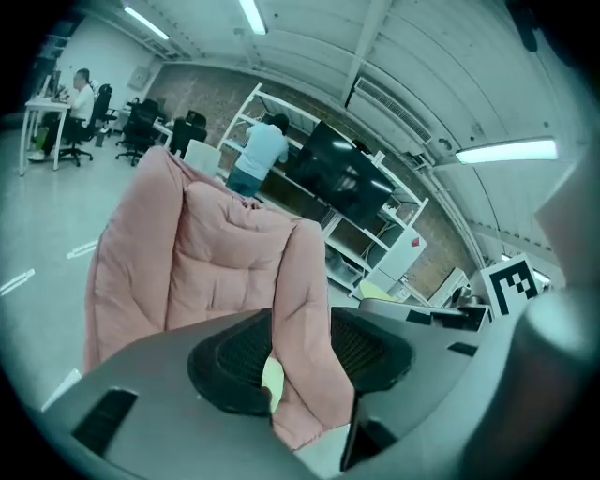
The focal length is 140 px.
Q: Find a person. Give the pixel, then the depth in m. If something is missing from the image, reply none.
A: (257,151), 1.30 m
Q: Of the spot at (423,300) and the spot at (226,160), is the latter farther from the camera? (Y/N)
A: N
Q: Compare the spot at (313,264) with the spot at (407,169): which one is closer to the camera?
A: the spot at (313,264)
